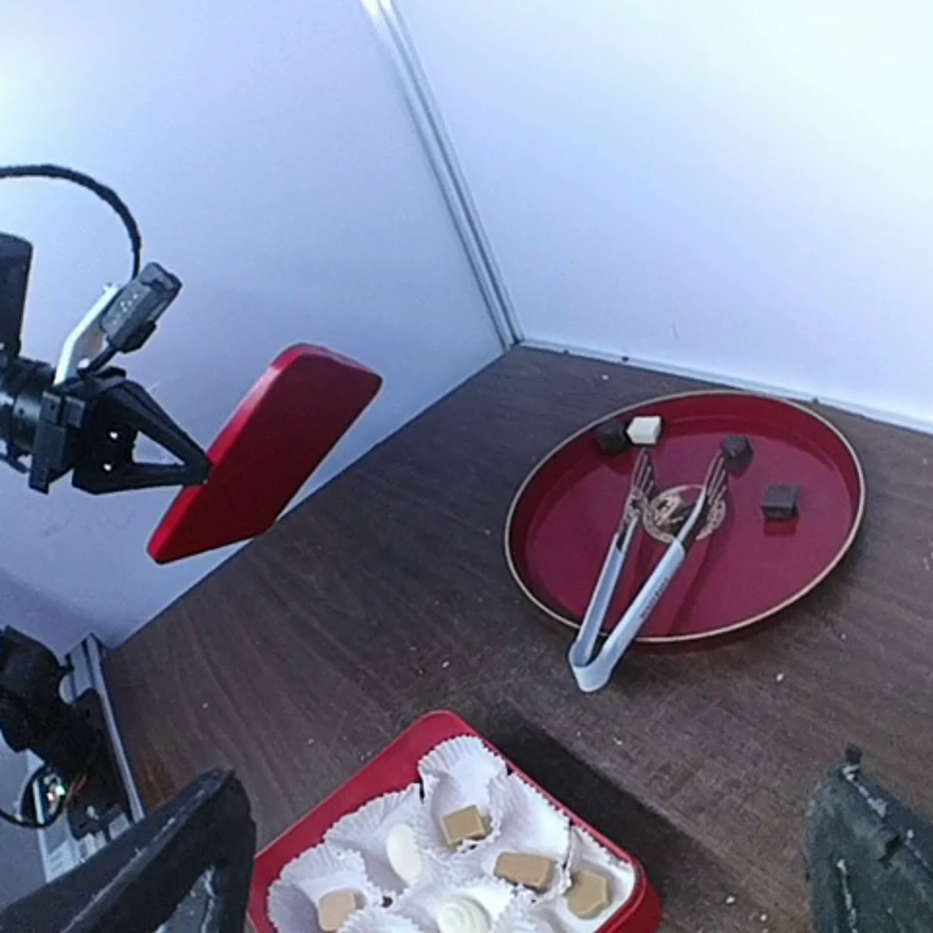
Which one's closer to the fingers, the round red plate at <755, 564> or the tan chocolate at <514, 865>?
The tan chocolate is closer.
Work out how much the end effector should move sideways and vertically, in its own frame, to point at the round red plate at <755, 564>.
It's 17.7 cm right and 17.4 cm down.
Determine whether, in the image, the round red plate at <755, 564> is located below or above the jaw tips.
The round red plate at <755, 564> appears above the jaw tips in the image.
